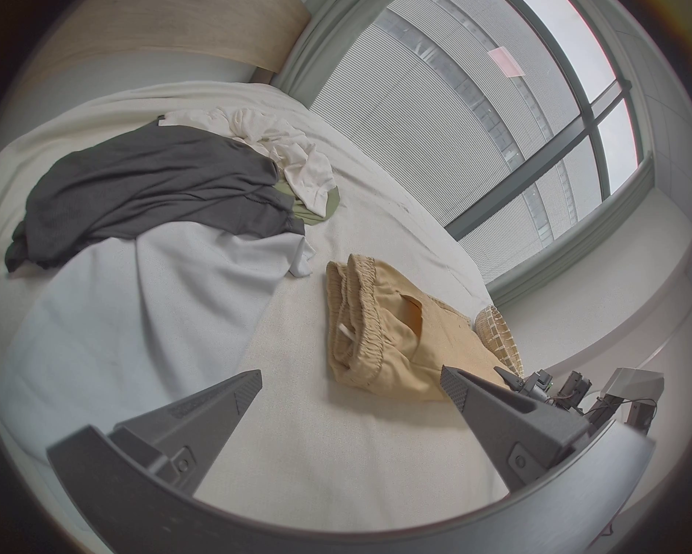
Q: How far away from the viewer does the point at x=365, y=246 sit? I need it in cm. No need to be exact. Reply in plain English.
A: The point at x=365, y=246 appears at a camera distance of 37 centimeters.
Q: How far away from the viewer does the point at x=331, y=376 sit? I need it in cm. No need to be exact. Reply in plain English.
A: The point at x=331, y=376 appears at a camera distance of 18 centimeters.
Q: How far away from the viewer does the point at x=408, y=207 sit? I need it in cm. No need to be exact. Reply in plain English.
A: The point at x=408, y=207 appears at a camera distance of 79 centimeters.
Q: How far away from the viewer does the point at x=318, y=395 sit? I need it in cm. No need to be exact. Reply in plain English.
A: The point at x=318, y=395 appears at a camera distance of 16 centimeters.
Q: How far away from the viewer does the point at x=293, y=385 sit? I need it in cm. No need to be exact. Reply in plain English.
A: The point at x=293, y=385 appears at a camera distance of 16 centimeters.
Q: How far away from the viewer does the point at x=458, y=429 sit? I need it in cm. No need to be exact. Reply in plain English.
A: The point at x=458, y=429 appears at a camera distance of 25 centimeters.
